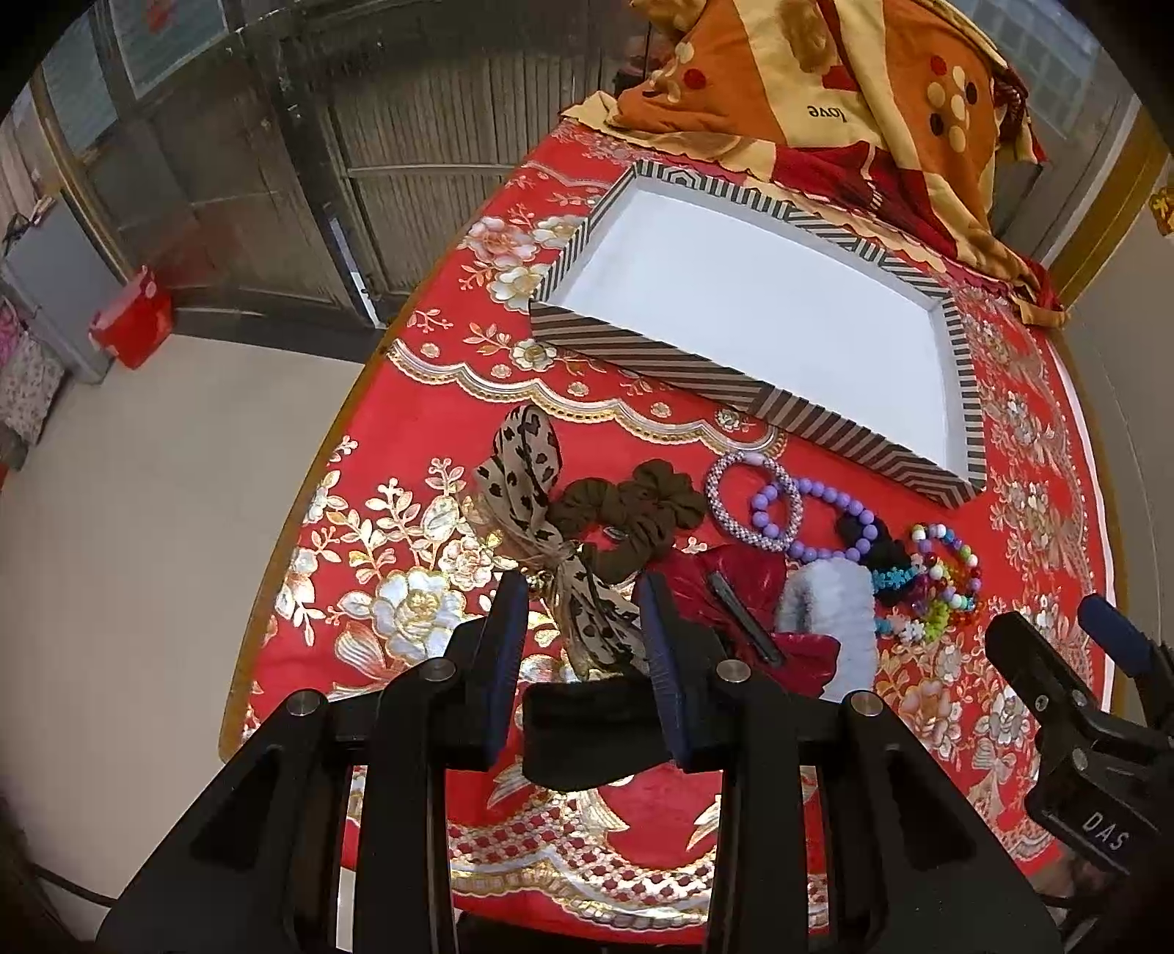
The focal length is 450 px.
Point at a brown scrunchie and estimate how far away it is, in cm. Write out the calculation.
Position in the image: (654, 505)
Opposite edges: (603, 479), (665, 553)
Size in pixels = sqrt((665 - 603)^2 + (553 - 479)^2) = 97 px
True size: about 4.9 cm
Depth = focal length * true size / size in pixels = 450 * 4.9 / 97 = 22.7 cm
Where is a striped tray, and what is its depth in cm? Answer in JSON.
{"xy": [556, 326], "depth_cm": 26.5}
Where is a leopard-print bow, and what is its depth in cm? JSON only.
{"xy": [596, 621], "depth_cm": 20.5}
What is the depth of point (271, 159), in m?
0.683
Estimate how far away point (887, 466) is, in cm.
24.3
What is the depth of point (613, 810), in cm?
17.8
